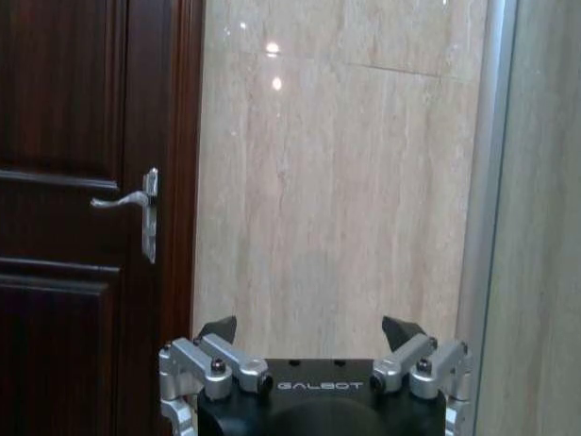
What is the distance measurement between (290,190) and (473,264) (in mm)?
363

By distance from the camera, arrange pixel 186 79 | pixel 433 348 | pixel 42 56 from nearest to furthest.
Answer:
pixel 433 348
pixel 186 79
pixel 42 56

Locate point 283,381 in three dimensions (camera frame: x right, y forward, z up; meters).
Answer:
(-0.003, 0.132, -0.054)

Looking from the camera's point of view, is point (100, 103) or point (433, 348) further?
point (100, 103)

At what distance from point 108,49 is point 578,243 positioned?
0.994 meters

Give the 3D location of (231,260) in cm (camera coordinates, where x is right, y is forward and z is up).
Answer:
(-11.1, 57.6, -6.1)

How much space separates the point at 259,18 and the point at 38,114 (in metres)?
0.500

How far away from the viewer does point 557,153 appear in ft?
1.875

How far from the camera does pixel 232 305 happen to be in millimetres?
579

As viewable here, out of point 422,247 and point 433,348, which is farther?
point 422,247

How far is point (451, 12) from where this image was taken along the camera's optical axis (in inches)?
22.24

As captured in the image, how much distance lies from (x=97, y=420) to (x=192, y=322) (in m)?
0.342

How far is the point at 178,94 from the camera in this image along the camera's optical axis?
21.32 inches

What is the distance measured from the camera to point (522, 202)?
569mm

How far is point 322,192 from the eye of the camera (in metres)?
0.574

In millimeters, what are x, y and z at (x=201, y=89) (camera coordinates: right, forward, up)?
(-158, 543, 171)

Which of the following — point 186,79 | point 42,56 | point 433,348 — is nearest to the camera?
point 433,348

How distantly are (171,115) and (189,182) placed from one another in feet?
0.312

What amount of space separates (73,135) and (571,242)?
1.028 metres

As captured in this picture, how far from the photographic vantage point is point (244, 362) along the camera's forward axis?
0.439 ft

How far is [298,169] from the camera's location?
571 mm

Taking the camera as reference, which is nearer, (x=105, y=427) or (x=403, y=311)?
(x=403, y=311)

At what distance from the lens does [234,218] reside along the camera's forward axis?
0.572 m
